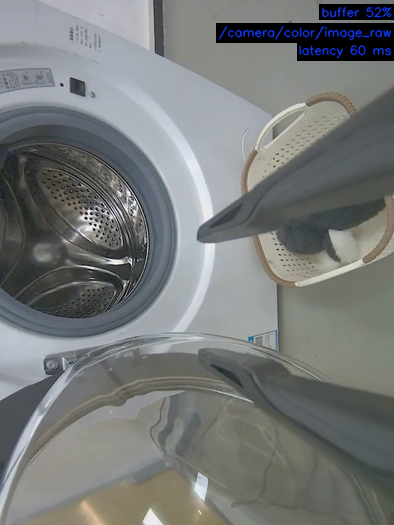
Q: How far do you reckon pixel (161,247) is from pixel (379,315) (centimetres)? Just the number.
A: 44.2
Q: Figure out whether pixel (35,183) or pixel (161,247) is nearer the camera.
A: pixel (161,247)
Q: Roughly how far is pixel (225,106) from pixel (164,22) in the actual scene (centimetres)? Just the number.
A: 86.4
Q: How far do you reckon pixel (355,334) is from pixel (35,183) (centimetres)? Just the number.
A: 83.2
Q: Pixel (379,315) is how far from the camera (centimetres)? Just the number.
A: 51.6
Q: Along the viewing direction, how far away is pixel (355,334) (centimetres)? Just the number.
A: 55.0
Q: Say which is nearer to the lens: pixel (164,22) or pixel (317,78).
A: pixel (317,78)
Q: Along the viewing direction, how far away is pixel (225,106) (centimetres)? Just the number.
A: 58.4
